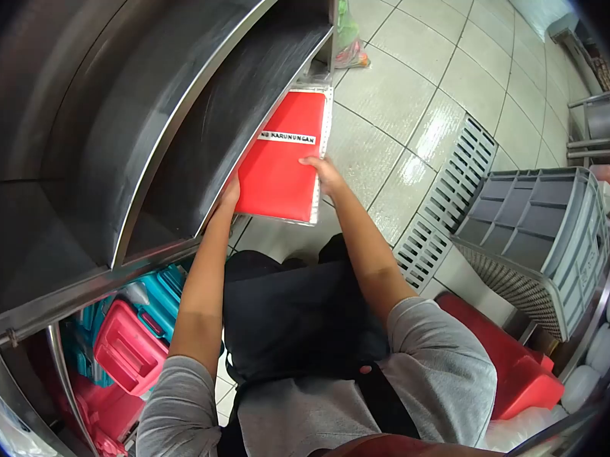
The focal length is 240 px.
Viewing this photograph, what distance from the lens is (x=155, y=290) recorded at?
14.28 inches

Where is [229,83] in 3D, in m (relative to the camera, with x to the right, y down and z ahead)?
(-0.140, -0.279, 0.372)

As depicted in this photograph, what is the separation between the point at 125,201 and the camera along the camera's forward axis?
0.185 meters

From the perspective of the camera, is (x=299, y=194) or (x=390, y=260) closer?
(x=390, y=260)

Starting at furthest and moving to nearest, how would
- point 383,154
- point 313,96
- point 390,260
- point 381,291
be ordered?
point 383,154 > point 313,96 > point 390,260 > point 381,291

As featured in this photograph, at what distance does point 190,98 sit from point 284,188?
352mm

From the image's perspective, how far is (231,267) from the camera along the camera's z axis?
0.395m

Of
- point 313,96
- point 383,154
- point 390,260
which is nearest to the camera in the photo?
point 390,260

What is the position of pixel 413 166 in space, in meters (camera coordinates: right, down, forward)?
(0.362, -0.206, 0.702)

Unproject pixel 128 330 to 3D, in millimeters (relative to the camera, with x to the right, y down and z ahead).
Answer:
(-334, 198, 321)

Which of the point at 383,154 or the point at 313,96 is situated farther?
the point at 383,154

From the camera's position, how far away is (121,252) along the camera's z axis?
0.682ft

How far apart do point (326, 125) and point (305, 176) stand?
13.2 cm

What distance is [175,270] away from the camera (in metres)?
0.402

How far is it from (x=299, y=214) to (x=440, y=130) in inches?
23.82

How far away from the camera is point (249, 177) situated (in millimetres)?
527

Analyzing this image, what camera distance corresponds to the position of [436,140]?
2.246 ft

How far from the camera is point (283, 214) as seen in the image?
0.531 metres

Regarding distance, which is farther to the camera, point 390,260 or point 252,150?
point 252,150

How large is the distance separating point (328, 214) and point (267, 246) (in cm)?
22.6

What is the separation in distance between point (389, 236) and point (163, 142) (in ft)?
2.325

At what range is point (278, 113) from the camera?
50.9 cm

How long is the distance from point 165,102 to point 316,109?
397 mm
